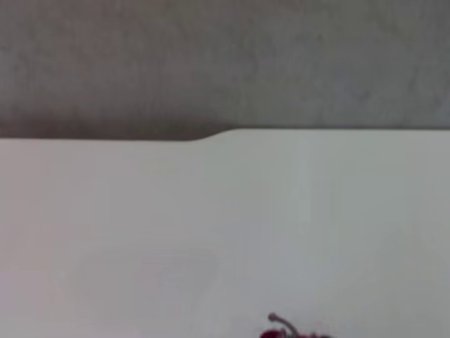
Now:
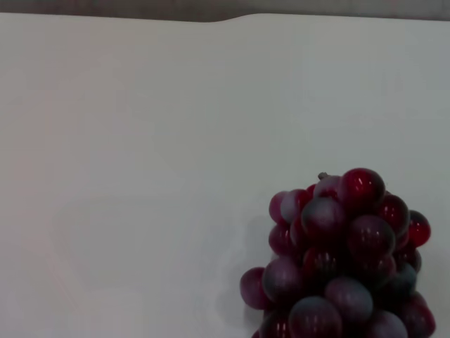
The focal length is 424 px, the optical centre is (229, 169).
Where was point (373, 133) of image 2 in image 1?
[346, 255]
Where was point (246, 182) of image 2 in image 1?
[226, 317]
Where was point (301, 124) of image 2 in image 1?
[278, 247]
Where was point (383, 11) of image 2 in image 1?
[351, 121]
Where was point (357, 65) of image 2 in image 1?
[329, 179]
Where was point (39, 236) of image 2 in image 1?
out of view
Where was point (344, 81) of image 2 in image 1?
[318, 197]
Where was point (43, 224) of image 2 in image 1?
out of view
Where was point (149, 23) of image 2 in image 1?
[137, 142]
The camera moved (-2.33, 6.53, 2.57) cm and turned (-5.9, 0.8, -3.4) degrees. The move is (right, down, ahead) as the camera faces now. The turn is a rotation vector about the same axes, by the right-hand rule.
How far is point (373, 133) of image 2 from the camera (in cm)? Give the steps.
Match in image 1: (346, 255)
Lens distortion: small
With the camera's turn undone = (346, 255) rotated by (5.9, -0.8, 3.4) degrees = (334, 217)
Disparity in y = 217 - 133 = 84 px
Pixels from centre = 217 - 169 = 48 px
Depth = (focal length × move down - pixels from centre × move ahead) / disparity = (424 × 6.53 - 48 × 2.57) / 84 = (2768.72 - 123.36) / 84 = 2645.36 / 84 = 31.5 cm
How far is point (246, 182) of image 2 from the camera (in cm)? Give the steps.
Match in image 1: (226, 317)
Lens distortion: small
With the camera's turn undone = (226, 317) rotated by (5.9, -0.8, 3.4) degrees = (213, 269)
Disparity in y = 269 - 182 = 87 px
Pixels from centre = 269 - 169 = 100 px
Depth = (focal length × move down - pixels from centre × move ahead) / disparity = (424 × 6.53 - 100 × 2.57) / 87 = (2768.72 - 257) / 87 = 2511.72 / 87 = 28.9 cm
